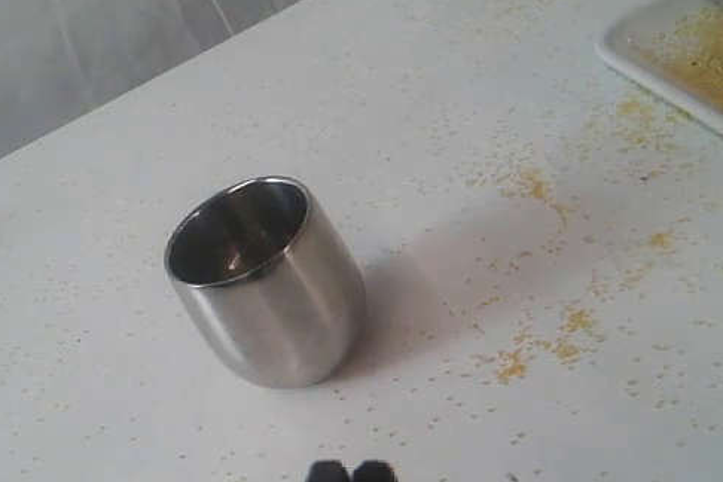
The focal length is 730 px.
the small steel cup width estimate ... 3 inches
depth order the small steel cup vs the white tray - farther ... The white tray
